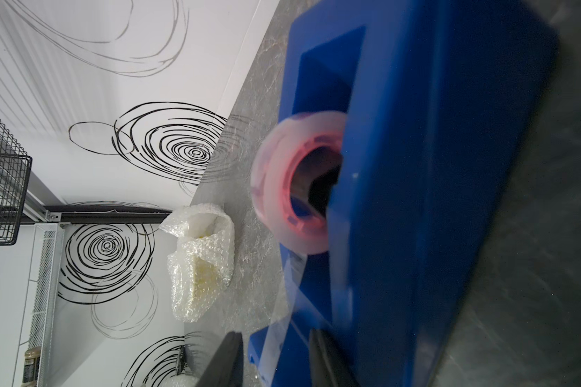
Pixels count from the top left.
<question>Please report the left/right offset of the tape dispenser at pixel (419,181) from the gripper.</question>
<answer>0.038 m to the right.</answer>
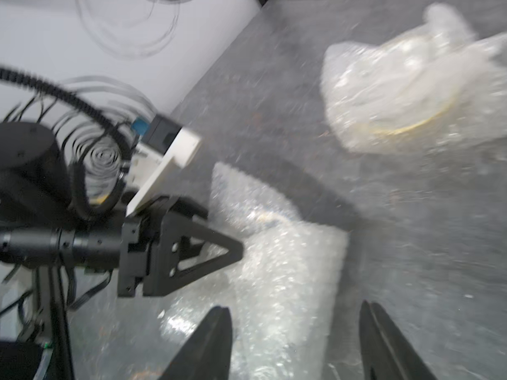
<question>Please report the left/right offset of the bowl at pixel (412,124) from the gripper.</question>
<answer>0.106 m to the right.</answer>
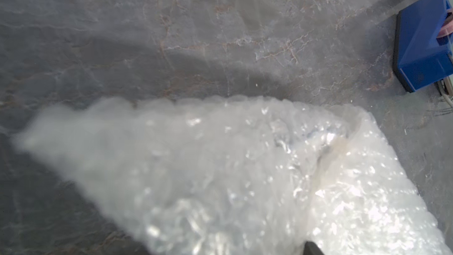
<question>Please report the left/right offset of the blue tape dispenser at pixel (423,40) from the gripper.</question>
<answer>0.256 m to the right.</answer>
